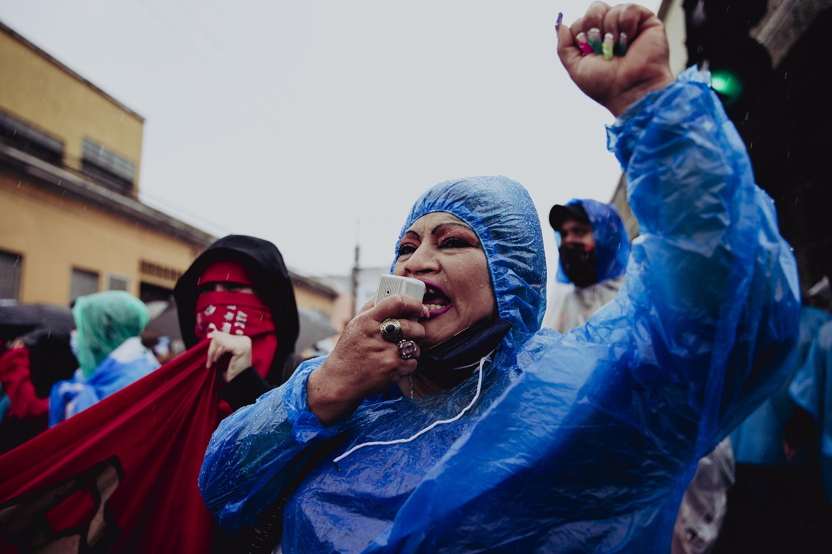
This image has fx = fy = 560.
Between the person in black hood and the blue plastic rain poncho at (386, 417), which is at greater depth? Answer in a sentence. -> The person in black hood is farther.
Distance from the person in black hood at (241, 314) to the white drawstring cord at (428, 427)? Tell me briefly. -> ~61cm
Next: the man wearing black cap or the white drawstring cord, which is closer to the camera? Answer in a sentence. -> The nearer one is the white drawstring cord.
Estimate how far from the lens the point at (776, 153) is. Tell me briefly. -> Looks like 207cm.
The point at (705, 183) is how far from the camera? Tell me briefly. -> Depth: 53cm.
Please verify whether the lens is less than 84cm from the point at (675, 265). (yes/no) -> Yes.
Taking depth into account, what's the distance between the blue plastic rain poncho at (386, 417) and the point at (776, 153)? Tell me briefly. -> Roughly 197cm in a straight line.
